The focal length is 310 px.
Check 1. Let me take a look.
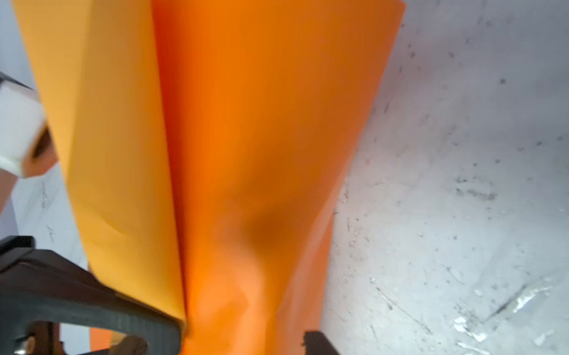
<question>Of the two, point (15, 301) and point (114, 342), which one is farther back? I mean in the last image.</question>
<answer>point (114, 342)</answer>
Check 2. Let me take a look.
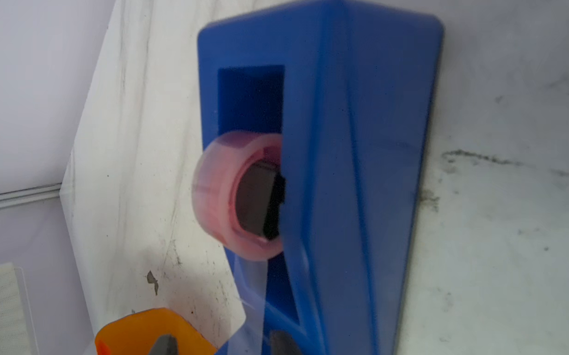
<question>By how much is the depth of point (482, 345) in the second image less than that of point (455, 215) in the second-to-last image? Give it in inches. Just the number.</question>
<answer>0.8</answer>
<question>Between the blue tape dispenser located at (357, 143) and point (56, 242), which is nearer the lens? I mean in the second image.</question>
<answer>blue tape dispenser located at (357, 143)</answer>
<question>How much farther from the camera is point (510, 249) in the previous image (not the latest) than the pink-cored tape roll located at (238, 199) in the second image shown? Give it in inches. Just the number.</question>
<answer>1.8</answer>
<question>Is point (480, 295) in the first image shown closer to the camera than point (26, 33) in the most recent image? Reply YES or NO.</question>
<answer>YES</answer>
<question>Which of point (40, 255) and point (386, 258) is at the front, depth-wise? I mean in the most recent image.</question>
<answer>point (386, 258)</answer>
